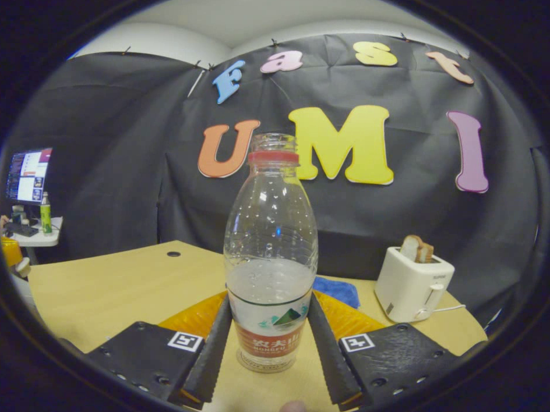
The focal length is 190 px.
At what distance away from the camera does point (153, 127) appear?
0.853m

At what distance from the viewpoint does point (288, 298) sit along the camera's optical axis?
9.6 centimetres

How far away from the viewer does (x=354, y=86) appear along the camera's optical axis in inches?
21.02

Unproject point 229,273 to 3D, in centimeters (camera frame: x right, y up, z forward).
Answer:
(-2.8, -4.7, 10.5)

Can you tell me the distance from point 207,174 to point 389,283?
2.681 ft

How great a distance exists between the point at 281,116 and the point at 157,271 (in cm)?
77.2

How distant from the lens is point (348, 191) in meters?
0.534

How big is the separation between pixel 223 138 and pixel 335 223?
2.081 feet

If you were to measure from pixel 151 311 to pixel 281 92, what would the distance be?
3.145 feet

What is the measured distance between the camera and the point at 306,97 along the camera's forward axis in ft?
2.037

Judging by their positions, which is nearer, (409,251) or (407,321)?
(407,321)

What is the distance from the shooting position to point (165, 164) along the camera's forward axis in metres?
0.947

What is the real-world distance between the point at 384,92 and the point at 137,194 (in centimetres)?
126.9

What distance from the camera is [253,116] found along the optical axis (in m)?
0.727

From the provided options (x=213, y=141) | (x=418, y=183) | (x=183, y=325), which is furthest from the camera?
(x=213, y=141)

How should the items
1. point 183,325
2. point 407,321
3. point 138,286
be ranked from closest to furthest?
point 183,325
point 407,321
point 138,286

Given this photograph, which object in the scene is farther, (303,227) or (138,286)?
(138,286)

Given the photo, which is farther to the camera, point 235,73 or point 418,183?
point 235,73

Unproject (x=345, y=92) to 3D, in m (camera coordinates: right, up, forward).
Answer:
(0.269, 0.489, 0.549)

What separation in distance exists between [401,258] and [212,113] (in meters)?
1.078

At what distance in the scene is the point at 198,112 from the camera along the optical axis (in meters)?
0.924

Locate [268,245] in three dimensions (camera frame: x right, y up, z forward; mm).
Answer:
(-3, -23, 95)

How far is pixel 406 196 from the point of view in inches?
17.63
